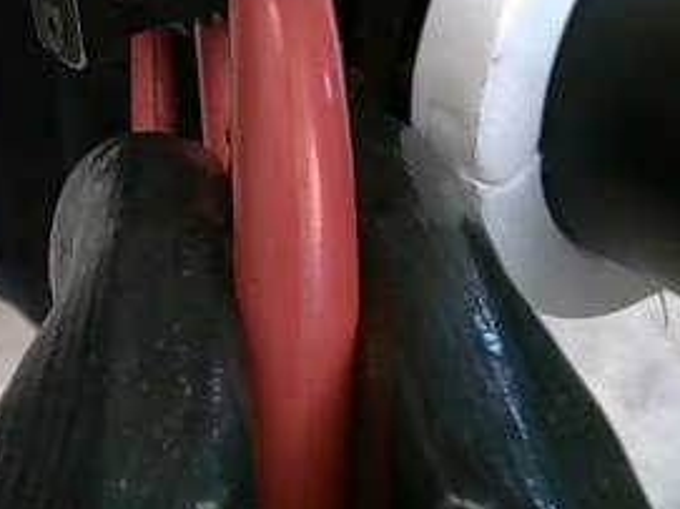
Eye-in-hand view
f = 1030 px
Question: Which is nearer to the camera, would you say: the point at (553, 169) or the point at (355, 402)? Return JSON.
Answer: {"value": "point at (355, 402)"}

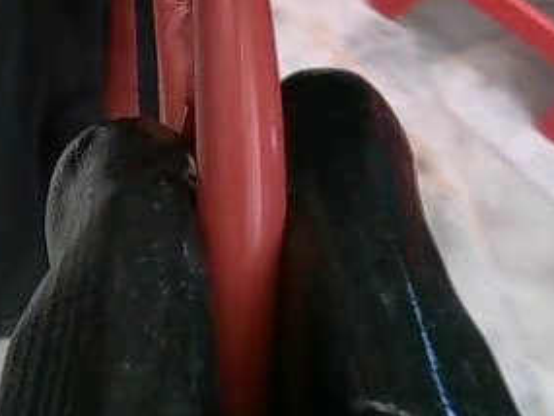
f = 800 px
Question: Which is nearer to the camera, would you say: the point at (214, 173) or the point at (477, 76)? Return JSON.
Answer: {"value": "point at (214, 173)"}

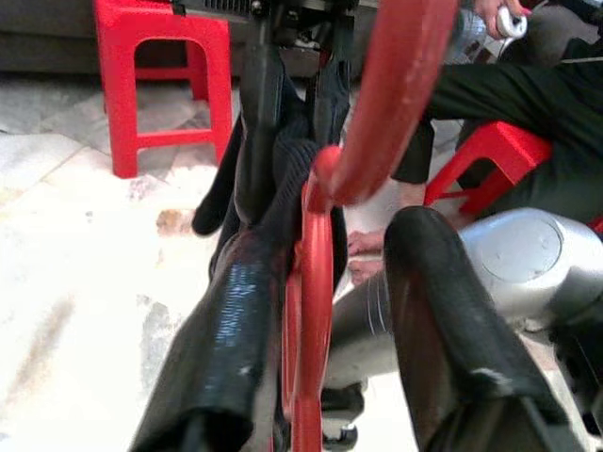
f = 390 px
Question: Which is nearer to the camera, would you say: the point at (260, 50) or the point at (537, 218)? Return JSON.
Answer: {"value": "point at (260, 50)"}

